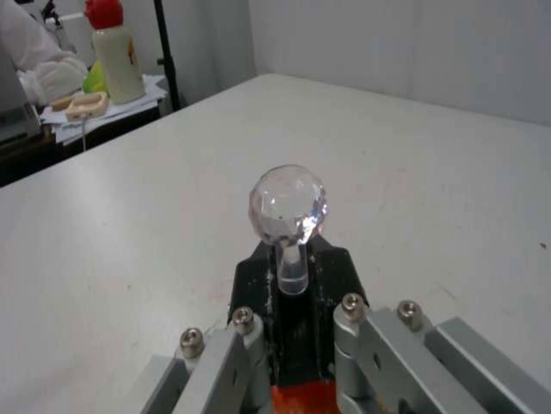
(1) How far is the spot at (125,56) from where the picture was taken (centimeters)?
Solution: 70.7 centimeters
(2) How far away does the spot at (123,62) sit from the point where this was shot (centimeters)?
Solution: 69.8 centimeters
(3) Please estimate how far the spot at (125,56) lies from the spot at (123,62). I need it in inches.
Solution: 0.7 inches
